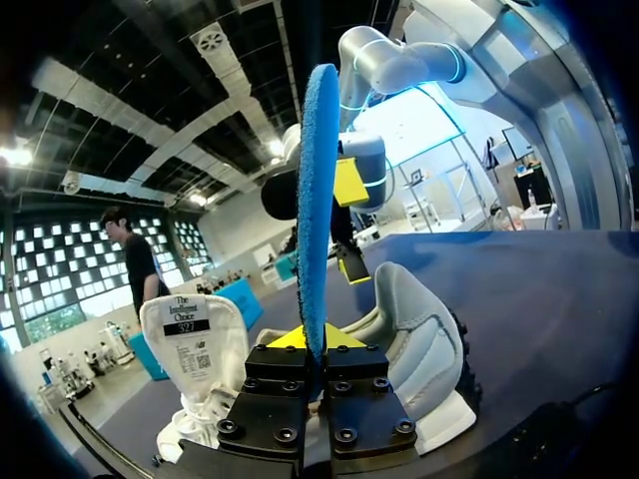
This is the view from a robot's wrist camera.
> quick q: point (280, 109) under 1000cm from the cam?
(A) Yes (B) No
(A)
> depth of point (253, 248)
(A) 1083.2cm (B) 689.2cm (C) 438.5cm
(B)
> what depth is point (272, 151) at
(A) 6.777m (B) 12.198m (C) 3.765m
(A)
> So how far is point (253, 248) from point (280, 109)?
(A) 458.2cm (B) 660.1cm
(A)
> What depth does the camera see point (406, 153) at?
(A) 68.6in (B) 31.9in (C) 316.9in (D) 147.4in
(A)
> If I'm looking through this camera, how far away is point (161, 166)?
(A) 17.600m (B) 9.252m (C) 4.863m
(C)
